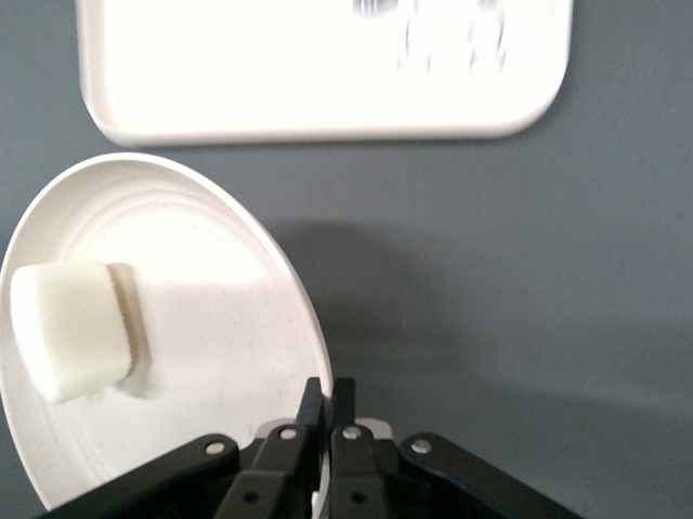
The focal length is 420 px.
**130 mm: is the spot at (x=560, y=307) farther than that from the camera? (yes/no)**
yes

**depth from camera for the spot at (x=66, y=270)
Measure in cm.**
around 19.8 cm

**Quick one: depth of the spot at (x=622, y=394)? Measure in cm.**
around 23.2 cm

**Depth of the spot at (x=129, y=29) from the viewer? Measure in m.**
around 0.281 m

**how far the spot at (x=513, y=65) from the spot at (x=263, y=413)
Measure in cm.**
around 21.9 cm

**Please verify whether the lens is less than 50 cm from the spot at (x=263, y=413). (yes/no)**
yes

